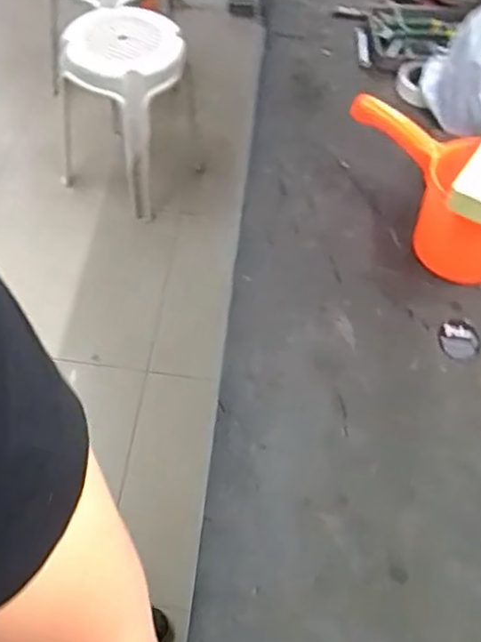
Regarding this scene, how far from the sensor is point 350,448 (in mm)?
744

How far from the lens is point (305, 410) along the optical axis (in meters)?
0.776

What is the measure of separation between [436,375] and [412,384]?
0.107 feet

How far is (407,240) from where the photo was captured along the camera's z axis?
96.5 centimetres

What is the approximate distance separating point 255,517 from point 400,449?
0.635 ft

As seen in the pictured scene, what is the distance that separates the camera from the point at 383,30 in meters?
1.258

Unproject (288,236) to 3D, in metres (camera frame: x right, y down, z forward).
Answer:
(0.068, -0.115, 0.960)

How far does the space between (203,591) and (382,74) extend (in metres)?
0.945

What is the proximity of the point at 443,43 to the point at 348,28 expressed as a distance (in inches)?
7.21

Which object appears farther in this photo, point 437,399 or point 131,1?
point 131,1

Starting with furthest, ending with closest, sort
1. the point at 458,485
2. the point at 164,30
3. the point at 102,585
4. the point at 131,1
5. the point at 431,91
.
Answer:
1. the point at 131,1
2. the point at 164,30
3. the point at 431,91
4. the point at 458,485
5. the point at 102,585

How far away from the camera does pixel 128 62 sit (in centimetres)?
178.0

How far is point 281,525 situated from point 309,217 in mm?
482

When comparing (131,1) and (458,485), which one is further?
(131,1)

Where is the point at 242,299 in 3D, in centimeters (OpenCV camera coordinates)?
(0.1, -2.3, 85.8)

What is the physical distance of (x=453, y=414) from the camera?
772 millimetres

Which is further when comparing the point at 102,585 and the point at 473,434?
the point at 473,434

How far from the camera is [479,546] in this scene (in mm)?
662

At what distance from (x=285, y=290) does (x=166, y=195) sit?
144.2cm

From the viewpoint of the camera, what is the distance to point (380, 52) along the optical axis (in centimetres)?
121.7

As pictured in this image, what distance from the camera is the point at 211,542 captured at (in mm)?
655

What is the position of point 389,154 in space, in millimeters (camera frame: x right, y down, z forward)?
(231, -251, 1063)

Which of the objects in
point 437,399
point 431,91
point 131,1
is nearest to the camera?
point 437,399
